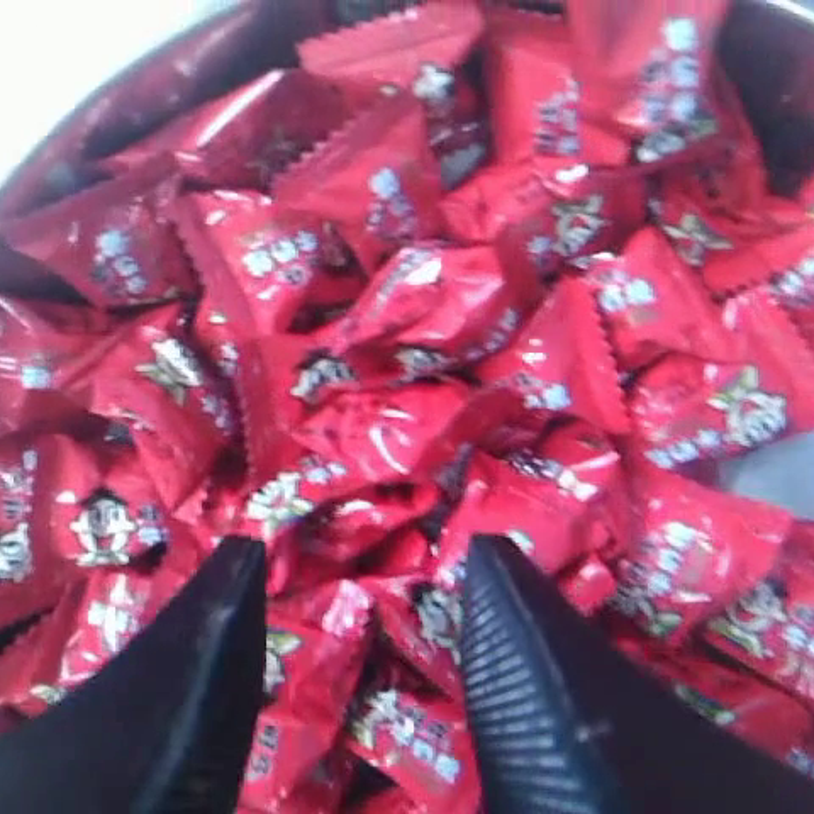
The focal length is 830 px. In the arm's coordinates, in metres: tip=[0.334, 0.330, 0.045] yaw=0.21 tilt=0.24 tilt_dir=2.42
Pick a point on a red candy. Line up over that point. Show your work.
Red candy: at (702, 546)
Where the gripper would land: (389, 518)
Gap right in the picture ≈ 0.058 m
Gap up in the picture ≈ -0.005 m
Picture right, in the arm's axes = (cos(yaw), sin(yaw)) = (cos(0.21), sin(0.21)) = (0.978, 0.208)
Picture up, in the arm's axes = (-sin(yaw), cos(yaw)) = (-0.208, 0.978)
Move = gap right × picture right + gap up × picture up = 0.058 × (0.978, 0.208) + (-0.005) × (-0.208, 0.978) = (0.058, 0.007) m
Target = tip + move = (0.334, 0.330) + (0.058, 0.007) = (0.392, 0.337) m
Distance to move = √(0.058² + 0.007²) = 0.058 m
Lined up before moving (within 0.02 m)? 0.058 ≥ 0.02, so no
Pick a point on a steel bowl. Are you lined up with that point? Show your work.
Steel bowl: at (808, 63)
Where the gripper would land: (389, 518)
Gap right in the picture ≈ 0.064 m
Gap up in the picture ≈ 0.078 m
Picture right, in the arm's axes = (cos(yaw), sin(yaw)) = (cos(0.21), sin(0.21)) = (0.978, 0.208)
Picture up, in the arm's axes = (-sin(yaw), cos(yaw)) = (-0.208, 0.978)
Move = gap right × picture right + gap up × picture up = 0.064 × (0.978, 0.208) + 0.078 × (-0.208, 0.978) = (0.046, 0.090) m
Target = tip + move = (0.334, 0.330) + (0.046, 0.090) = (0.380, 0.420) m
Distance to move = √(0.046² + 0.090²) = 0.101 m
Lined up (within 0.02 m)? 0.101 ≥ 0.02, so no
